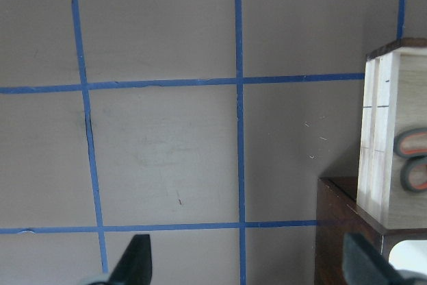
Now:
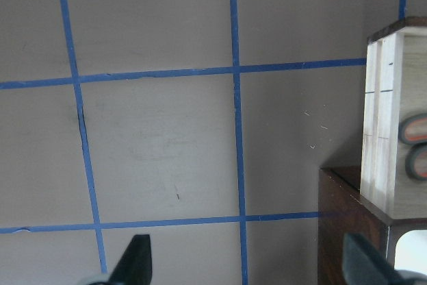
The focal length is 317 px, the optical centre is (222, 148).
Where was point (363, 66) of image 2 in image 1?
[362, 80]
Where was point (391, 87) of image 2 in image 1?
[387, 103]
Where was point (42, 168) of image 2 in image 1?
[49, 171]
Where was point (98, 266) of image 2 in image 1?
[100, 268]
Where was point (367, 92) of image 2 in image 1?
[364, 107]
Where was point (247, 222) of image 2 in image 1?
[246, 229]
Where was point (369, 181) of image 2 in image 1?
[365, 192]
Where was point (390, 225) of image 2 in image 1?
[384, 235]
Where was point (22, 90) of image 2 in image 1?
[32, 95]
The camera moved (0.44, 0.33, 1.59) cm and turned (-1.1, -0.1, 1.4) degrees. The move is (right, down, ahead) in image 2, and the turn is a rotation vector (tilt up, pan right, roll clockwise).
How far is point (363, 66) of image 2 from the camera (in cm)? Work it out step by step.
Match in image 1: (362, 80)
Lens distortion: small
Corrected for the turn = (362, 80) rotated by (1.1, 0.1, -1.4) degrees = (361, 70)
Parallax in y = 70 - 66 = 4 px, too small to triangulate
Estimated depth ≈ 47.4 cm
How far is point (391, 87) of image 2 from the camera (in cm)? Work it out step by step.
Match in image 1: (387, 103)
Lens distortion: small
Corrected for the turn = (387, 103) rotated by (1.1, 0.1, -1.4) degrees = (387, 93)
Parallax in y = 93 - 87 = 6 px, too small to triangulate
Estimated depth ≈ 34.4 cm
